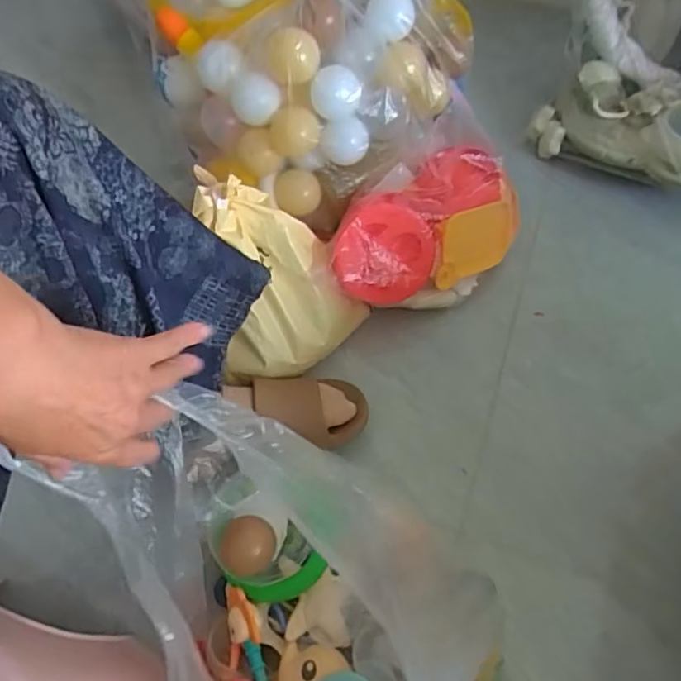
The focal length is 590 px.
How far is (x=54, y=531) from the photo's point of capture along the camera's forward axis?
66.3 centimetres

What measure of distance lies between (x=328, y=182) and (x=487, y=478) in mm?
381

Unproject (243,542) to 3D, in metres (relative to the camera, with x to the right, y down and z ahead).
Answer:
(-0.090, 0.187, 0.542)

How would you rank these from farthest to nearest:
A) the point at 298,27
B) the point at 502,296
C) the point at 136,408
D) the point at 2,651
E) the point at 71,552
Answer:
1. the point at 502,296
2. the point at 71,552
3. the point at 298,27
4. the point at 2,651
5. the point at 136,408

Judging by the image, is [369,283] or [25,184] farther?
[369,283]

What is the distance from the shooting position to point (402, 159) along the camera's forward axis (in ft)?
2.188

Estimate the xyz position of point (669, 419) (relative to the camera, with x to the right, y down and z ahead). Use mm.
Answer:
(373, 90, 665)

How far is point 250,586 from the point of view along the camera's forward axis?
56.0 cm

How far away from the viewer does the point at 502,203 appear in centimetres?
69.6

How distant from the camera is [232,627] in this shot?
1.778 feet

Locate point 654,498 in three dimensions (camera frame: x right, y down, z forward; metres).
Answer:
(0.342, 0.172, 0.638)

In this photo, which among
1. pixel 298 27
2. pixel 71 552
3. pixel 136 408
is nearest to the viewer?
pixel 136 408

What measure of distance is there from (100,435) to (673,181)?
0.728 metres

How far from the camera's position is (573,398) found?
69.1cm

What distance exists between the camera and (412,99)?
637 mm

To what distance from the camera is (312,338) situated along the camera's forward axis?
26.81 inches

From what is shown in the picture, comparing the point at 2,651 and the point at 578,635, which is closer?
the point at 2,651

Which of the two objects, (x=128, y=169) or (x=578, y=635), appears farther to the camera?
(x=578, y=635)

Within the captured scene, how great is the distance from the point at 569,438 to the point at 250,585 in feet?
1.274

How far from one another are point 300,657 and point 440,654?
22.5 centimetres

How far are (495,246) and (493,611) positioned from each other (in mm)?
413

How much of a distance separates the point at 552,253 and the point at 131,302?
54.2 cm

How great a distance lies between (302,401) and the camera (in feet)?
2.147
